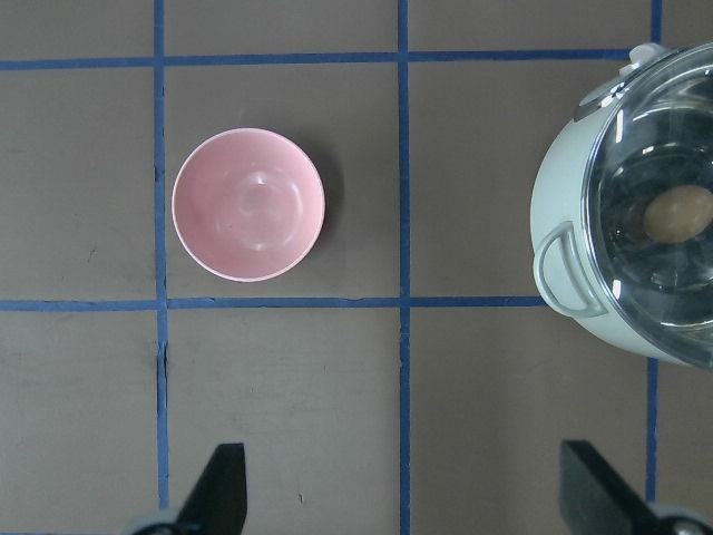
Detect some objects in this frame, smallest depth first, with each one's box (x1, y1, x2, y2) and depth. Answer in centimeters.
- white pot: [530, 43, 713, 368]; 39.2 cm
- glass lid: [583, 45, 713, 369]; 44.9 cm
- pink bowl: [172, 128, 324, 282]; 50.2 cm

